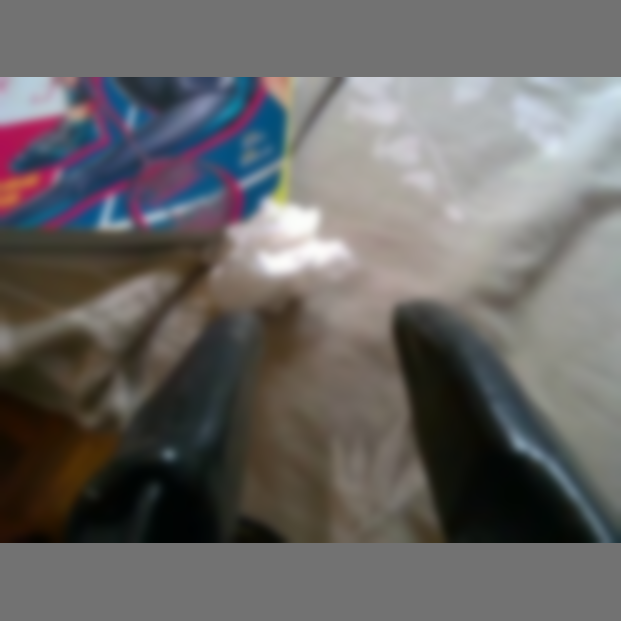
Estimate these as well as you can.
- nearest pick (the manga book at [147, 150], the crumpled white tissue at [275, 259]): The crumpled white tissue
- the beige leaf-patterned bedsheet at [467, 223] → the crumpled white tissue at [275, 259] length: 8 centimeters
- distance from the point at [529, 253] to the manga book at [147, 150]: 16 centimeters
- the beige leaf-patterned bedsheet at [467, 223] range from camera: 16 centimeters
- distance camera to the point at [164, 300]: 15 centimeters
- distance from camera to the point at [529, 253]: 15 centimeters
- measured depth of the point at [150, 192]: 15 centimeters
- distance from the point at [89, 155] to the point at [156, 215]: 4 centimeters
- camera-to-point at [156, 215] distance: 15 centimeters
